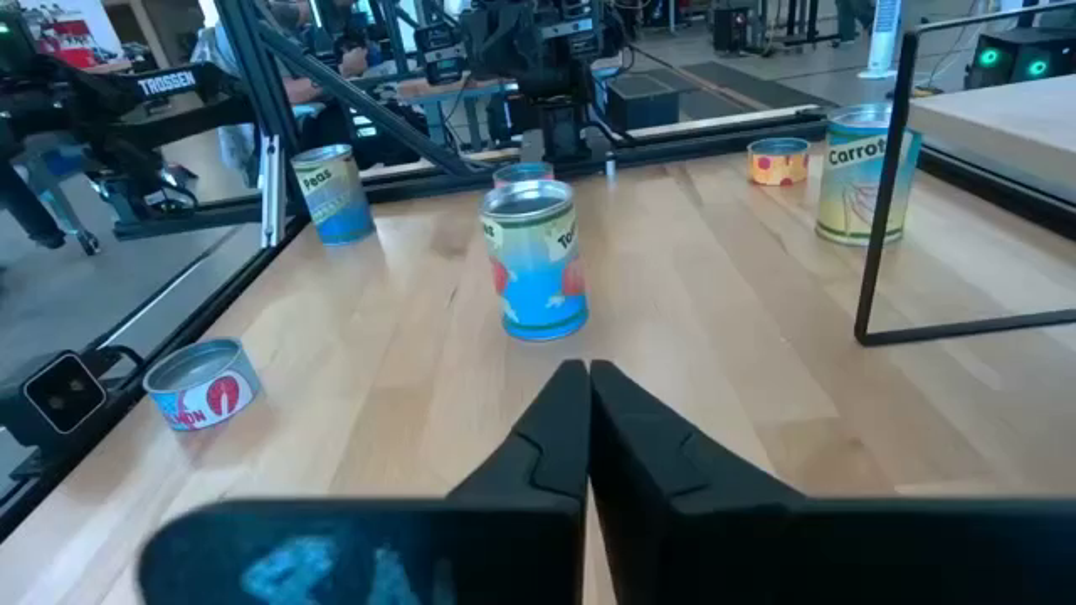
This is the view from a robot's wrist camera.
the can @ [528, 209] span across:
61mm
the can @ [528, 209] major axis length:
113mm
sensor-to-can @ [528, 209] distance:
368mm
